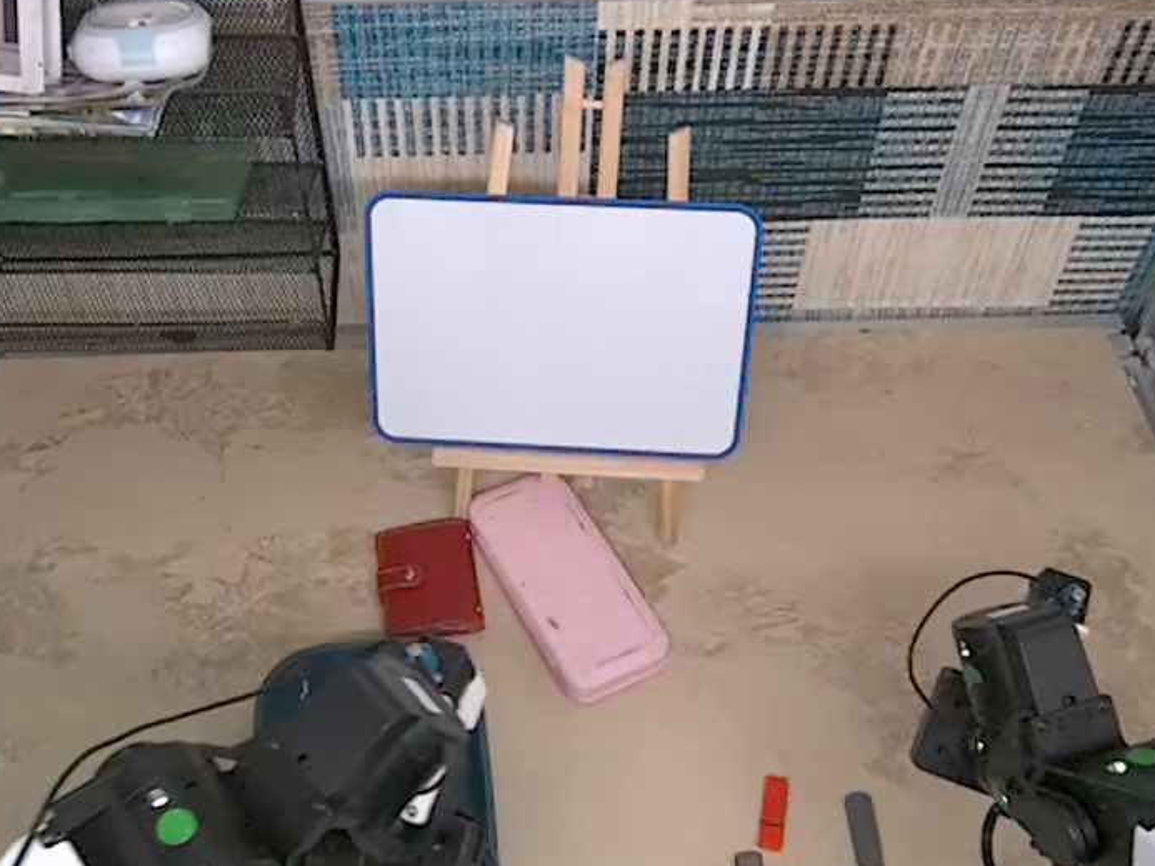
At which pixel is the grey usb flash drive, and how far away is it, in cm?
(860, 805), 92.9 cm
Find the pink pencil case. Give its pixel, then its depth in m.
(587, 615), 1.000 m
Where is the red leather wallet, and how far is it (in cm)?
(429, 587), 103.2 cm
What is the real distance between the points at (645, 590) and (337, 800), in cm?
53.6
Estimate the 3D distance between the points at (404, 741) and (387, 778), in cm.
1.8
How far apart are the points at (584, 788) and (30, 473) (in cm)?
56.7
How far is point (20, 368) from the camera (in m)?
1.217
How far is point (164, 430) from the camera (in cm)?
116.4
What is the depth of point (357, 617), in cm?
103.0
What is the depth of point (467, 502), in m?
1.071
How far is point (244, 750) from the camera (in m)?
0.545
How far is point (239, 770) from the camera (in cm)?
55.5
